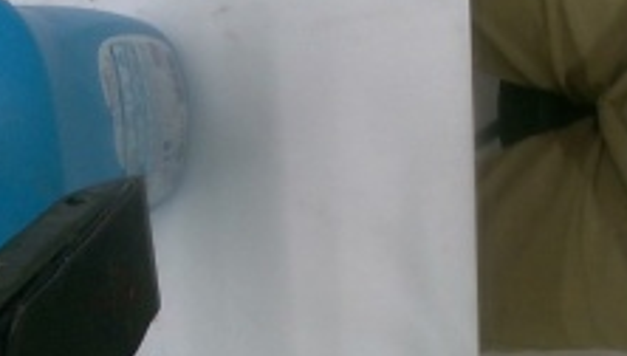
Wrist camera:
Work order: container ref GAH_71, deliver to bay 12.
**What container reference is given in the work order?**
The container reference is GAH_71.

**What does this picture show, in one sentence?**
It shows a white surface with a blue labelled container and a black gripper part on the left, and olive-brown folded fabric on the right.

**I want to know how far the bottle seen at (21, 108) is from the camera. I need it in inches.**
5.3 inches

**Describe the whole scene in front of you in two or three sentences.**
A blue bottle-like container with a worn, pale label is at the upper left, against a plain white surface. A dark, angular piece that looks like part of the gripper juts in from the lower left. Along the right side, past the straight edge of the white surface, there is olive-brown fabric with folds and a small black object in it.

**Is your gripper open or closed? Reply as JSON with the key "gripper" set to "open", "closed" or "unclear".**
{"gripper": "unclear"}

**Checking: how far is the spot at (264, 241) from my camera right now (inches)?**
11.7 inches

